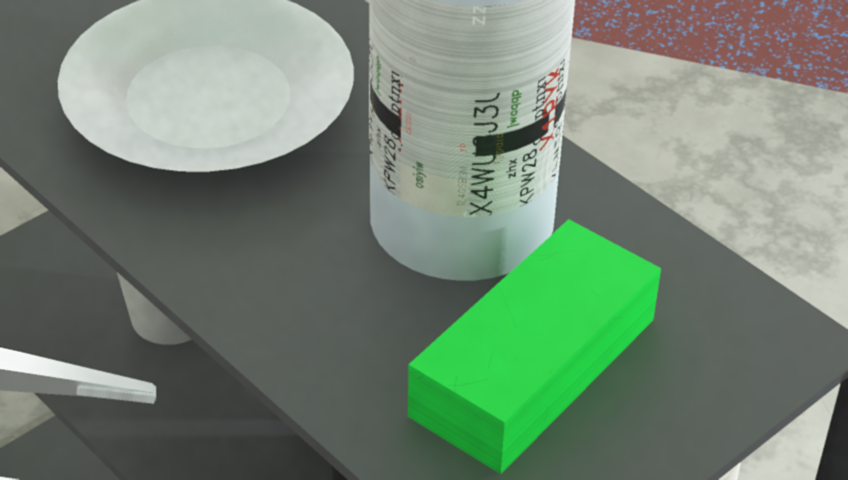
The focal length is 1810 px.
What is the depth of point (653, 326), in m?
0.81
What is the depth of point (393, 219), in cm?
82.6
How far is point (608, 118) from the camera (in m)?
1.49
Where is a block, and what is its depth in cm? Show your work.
Pixel: (532, 345)
Edge pixels: (438, 435), (624, 249)
Span in pixels = √((624 - 438)² + (435 - 249)²) = 263 px
Real span ≈ 12.0 cm
Depth = focal length · real span / span in pixels = 1810 · 12.0 / 263 = 82.6 cm
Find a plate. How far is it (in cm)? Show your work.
Pixel: (205, 82)
Edge pixels: (58, 85), (352, 85)
Span in pixels = 352 - 58 = 294 px
Real span ≈ 14.7 cm
Depth = focal length · real span / span in pixels = 1810 · 14.7 / 294 = 90.5 cm
